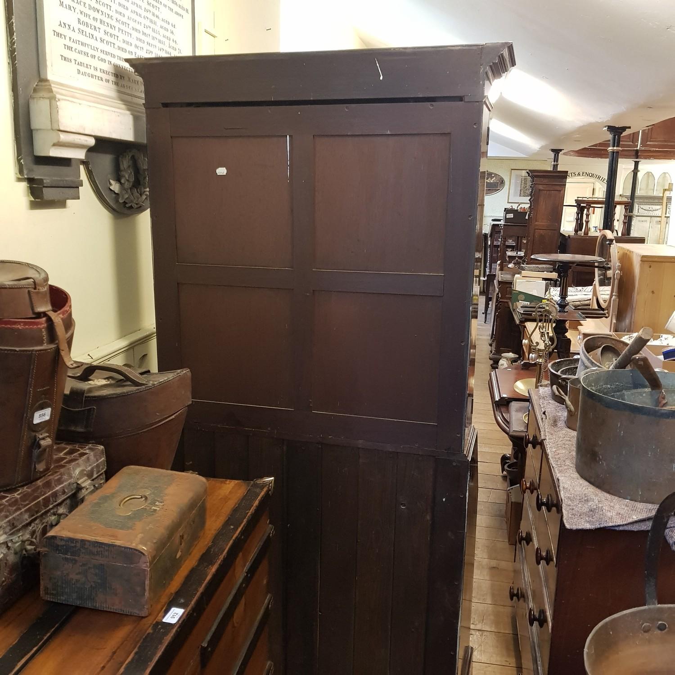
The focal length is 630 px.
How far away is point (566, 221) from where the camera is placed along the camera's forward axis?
46.5 feet

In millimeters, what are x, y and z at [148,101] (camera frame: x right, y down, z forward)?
(-482, -601, 1620)

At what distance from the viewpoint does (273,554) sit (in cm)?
176

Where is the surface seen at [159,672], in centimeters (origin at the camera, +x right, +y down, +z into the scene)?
(-23, 44, 83)

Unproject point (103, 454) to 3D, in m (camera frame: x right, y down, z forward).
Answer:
(-0.42, 0.21, 1.14)

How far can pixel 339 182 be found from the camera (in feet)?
5.04

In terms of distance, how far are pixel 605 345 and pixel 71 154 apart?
1548 millimetres

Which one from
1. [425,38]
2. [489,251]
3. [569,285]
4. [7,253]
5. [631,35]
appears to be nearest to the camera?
[7,253]

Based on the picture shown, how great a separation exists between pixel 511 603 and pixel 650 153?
32.0 feet

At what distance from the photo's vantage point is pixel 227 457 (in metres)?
1.78

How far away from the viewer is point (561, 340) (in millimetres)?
3125

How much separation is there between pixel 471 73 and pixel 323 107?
346mm

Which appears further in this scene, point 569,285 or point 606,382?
point 569,285

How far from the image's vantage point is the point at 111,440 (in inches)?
48.7

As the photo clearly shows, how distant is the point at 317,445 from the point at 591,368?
0.76m

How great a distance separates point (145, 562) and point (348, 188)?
0.99 m

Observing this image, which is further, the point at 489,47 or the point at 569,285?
the point at 569,285

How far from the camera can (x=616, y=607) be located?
1.44m

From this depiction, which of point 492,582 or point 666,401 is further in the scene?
point 492,582

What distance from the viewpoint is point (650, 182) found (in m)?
13.4

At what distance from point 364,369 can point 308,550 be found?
0.55 m

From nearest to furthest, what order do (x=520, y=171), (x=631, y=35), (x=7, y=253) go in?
(x=7, y=253) → (x=631, y=35) → (x=520, y=171)

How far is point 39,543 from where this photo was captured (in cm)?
92
